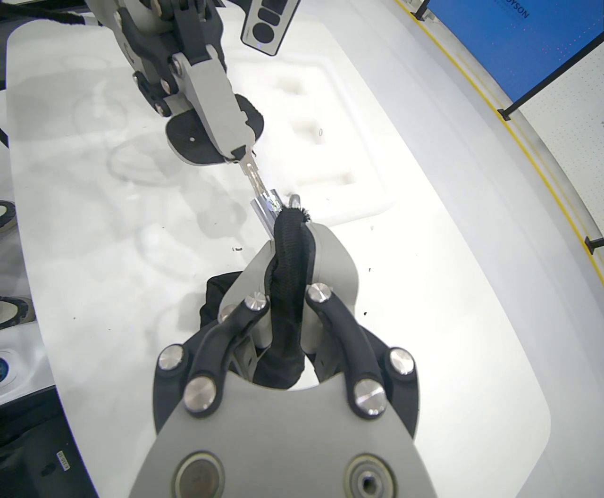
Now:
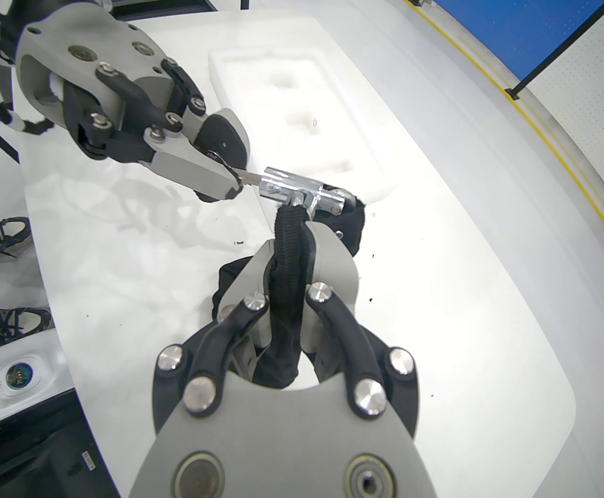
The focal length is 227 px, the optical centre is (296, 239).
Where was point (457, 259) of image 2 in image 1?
[448, 276]
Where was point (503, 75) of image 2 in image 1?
[497, 96]
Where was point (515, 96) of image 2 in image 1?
[507, 117]
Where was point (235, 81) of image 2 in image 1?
[242, 82]
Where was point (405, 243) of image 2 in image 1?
[400, 257]
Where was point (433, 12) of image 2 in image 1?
[435, 28]
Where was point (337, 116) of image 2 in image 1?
[342, 127]
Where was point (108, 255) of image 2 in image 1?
[98, 254]
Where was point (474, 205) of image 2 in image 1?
[461, 220]
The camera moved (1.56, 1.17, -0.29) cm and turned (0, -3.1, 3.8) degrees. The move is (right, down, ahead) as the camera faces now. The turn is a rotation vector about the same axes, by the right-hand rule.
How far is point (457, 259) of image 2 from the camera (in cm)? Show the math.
Same point in image 1: (448, 276)
Lens distortion: too large to triangulate
Estimated depth ≈ 35.9 cm
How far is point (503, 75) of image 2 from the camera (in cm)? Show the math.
Same point in image 1: (497, 96)
Lens distortion: too large to triangulate
Estimated depth ≈ 173.3 cm
